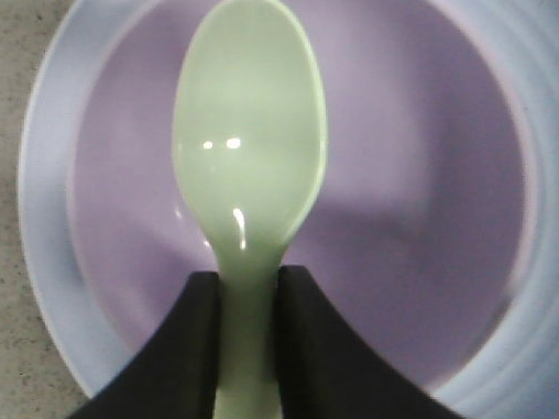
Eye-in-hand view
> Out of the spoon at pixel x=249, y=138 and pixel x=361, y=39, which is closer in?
the spoon at pixel x=249, y=138
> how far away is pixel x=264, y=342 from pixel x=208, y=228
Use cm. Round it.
about 3 centimeters
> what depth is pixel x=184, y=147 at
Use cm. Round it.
about 12 centimeters
